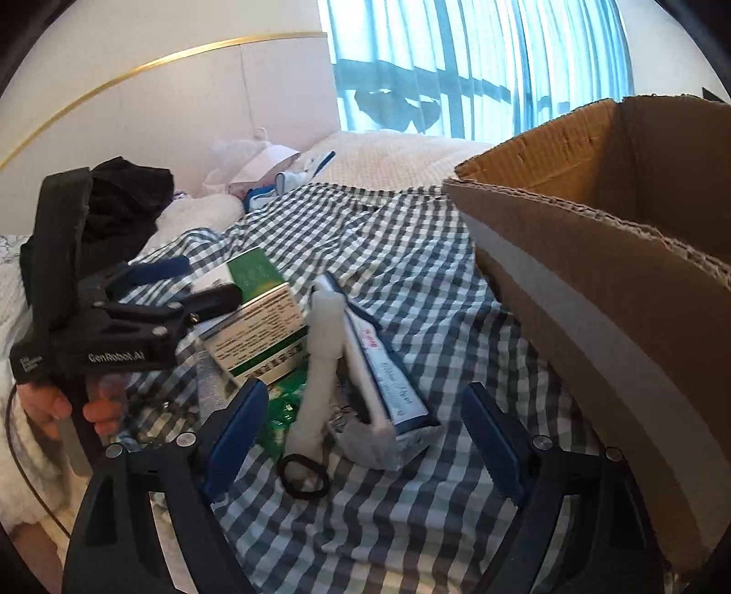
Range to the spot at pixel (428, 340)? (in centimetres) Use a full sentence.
The spot at pixel (428, 340) has a depth from the camera of 21.8 cm.
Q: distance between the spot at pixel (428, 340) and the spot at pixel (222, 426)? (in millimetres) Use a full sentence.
The direct distance between the spot at pixel (428, 340) and the spot at pixel (222, 426) works out to 172 mm.
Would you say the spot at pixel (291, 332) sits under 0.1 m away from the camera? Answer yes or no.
no
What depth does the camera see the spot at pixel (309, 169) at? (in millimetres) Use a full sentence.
The spot at pixel (309, 169) is at a depth of 595 mm.
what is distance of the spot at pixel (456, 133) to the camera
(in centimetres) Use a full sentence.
Seen from the camera, the spot at pixel (456, 133) lies at a depth of 124.4 cm.
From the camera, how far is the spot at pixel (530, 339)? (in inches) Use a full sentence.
Looking through the camera, the spot at pixel (530, 339) is about 6.7 in away.
